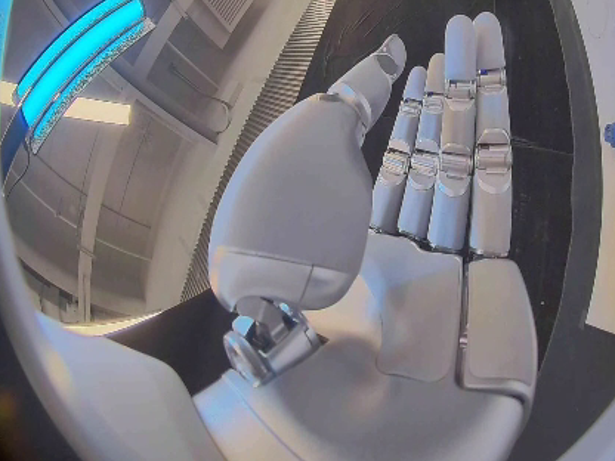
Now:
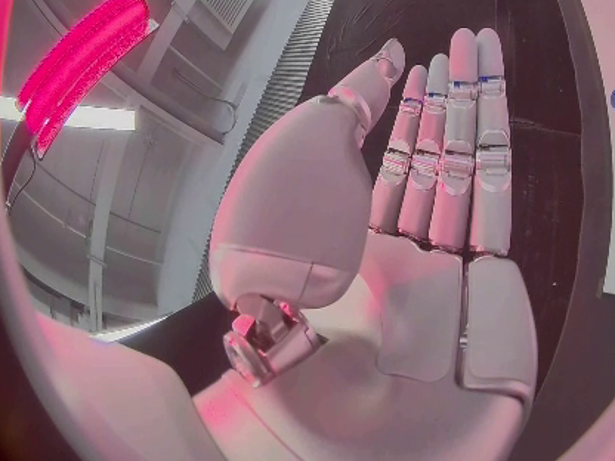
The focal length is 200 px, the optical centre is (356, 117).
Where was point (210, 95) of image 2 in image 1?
[206, 93]
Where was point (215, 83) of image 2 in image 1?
[211, 81]
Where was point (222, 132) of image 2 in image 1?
[216, 131]
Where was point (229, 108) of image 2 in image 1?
[225, 108]
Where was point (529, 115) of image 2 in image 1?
[523, 134]
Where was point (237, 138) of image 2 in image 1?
[231, 138]
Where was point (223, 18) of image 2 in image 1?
[222, 17]
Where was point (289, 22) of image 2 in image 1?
[287, 26]
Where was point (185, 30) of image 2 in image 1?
[183, 26]
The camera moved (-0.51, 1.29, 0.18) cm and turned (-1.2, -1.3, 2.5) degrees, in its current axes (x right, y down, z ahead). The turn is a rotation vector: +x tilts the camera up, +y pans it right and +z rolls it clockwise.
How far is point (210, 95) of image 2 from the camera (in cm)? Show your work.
Match in image 1: (206, 93)
Lens distortion: too large to triangulate
Depth by eye ≈ 154.2 cm
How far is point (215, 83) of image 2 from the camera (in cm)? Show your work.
Match in image 1: (211, 81)
Lens distortion: too large to triangulate
Depth by eye ≈ 156.0 cm
